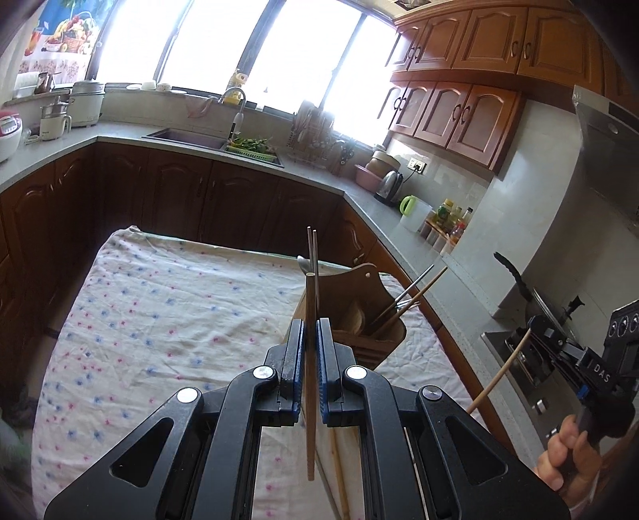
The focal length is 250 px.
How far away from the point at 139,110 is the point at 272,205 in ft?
4.111

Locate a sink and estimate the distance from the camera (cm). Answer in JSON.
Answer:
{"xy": [188, 135], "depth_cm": 131.3}

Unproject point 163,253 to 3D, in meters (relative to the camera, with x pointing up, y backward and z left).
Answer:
(0.020, -0.455, 0.300)

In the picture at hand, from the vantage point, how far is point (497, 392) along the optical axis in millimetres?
380

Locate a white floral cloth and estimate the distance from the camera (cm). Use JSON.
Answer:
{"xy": [160, 319], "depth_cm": 33.2}

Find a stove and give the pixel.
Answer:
[531, 361]

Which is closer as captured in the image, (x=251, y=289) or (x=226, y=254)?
(x=251, y=289)

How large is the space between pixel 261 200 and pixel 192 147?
18.44 inches

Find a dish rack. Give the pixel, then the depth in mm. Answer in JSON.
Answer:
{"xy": [312, 135], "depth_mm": 1435}

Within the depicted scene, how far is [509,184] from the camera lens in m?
0.698

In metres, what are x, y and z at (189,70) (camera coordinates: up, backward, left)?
(1.431, -1.264, 0.877)

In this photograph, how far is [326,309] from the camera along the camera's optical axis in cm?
35.1

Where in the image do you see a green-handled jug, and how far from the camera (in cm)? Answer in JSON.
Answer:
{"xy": [415, 213], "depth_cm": 112.5}

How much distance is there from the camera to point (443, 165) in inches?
51.85

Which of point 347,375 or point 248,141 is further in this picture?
point 248,141

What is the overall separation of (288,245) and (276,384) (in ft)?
4.544

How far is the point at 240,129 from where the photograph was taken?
144.0 centimetres

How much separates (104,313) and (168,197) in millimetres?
1021

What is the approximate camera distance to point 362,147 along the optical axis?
1664mm

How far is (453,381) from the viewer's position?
448mm

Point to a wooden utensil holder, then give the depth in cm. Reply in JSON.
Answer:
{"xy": [360, 307], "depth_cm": 33.1}

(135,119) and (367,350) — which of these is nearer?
(367,350)

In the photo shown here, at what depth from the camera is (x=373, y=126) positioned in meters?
1.785
